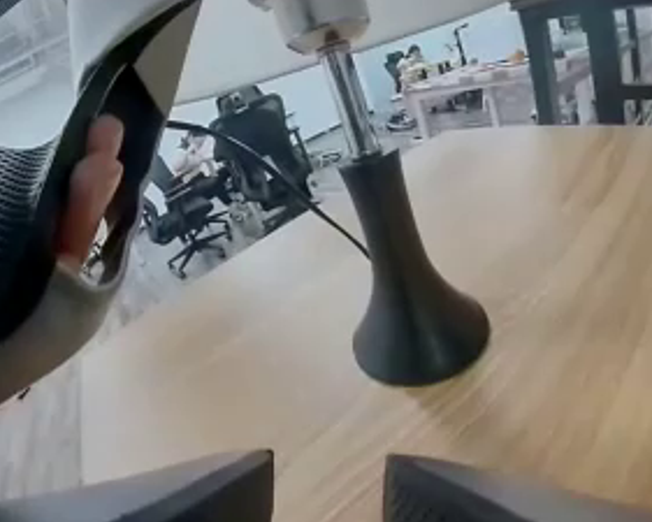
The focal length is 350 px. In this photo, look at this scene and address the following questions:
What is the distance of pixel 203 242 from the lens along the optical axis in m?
3.05

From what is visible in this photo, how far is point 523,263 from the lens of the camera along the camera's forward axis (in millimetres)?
269

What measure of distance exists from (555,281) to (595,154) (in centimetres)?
28.6

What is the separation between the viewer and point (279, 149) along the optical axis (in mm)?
2265

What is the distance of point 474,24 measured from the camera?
6.154 feet

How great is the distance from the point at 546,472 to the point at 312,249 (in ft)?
1.17

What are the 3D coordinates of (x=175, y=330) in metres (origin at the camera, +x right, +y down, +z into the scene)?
(-0.179, 0.082, 0.393)

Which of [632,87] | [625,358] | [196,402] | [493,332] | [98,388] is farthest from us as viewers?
[632,87]

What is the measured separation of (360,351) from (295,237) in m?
0.29

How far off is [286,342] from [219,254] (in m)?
2.77

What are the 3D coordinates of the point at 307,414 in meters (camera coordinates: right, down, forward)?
(-0.013, 0.104, 0.224)

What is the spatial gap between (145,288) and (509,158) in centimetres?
304.5

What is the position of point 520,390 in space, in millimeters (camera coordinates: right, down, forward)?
(112, 74, 178)

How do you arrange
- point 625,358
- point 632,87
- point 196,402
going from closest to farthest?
point 625,358
point 196,402
point 632,87

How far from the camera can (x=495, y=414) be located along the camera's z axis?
0.17 m

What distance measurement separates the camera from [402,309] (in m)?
0.22

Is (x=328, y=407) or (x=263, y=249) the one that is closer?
(x=328, y=407)

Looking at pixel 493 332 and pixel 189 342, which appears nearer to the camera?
pixel 493 332

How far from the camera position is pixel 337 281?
357 mm

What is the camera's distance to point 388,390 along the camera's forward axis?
21.7 centimetres

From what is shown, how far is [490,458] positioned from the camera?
0.15 meters

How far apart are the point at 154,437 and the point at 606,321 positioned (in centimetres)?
34.4

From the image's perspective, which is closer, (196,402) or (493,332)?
(493,332)
